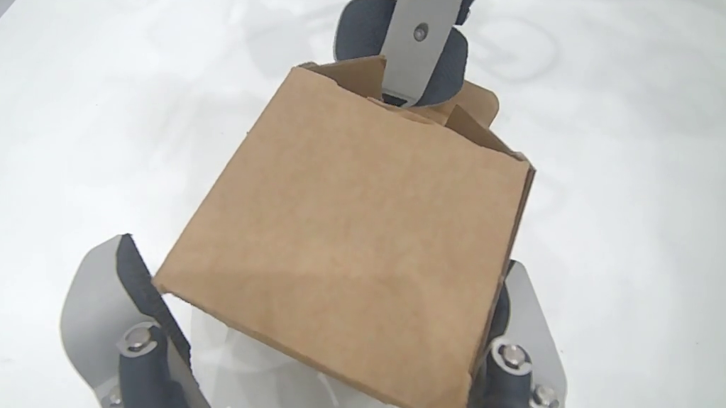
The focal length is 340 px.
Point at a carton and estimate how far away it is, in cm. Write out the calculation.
Pixel: (353, 235)
Edge pixels: (237, 148), (504, 280)
Size in the image = √((504 - 237)² + (280 - 148)²) = 298 px
True size ≈ 8.7 cm
Depth = focal length × true size / size in the image = 340 × 8.7 / 298 = 9.9 cm
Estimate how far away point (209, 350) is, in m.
0.155
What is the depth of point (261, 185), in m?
0.101
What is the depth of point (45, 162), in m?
0.184
